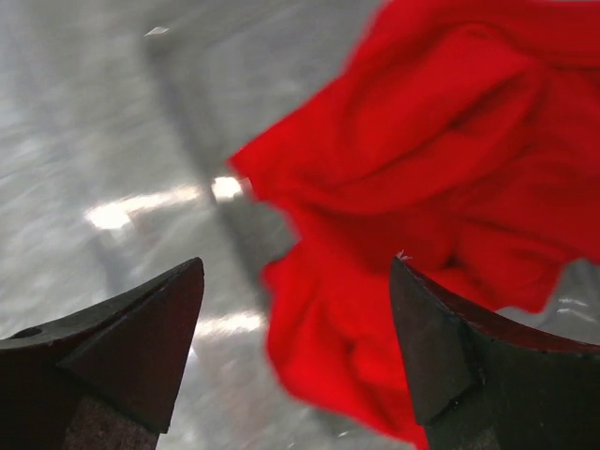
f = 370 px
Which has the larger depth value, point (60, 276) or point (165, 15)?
point (60, 276)
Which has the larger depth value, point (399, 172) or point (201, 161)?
point (201, 161)
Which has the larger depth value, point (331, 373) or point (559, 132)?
point (331, 373)
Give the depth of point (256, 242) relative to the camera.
approximately 28.7 centimetres
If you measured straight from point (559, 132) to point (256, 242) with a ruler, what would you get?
approximately 20.5 centimetres
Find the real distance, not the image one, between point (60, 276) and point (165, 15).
approximately 22.7 centimetres
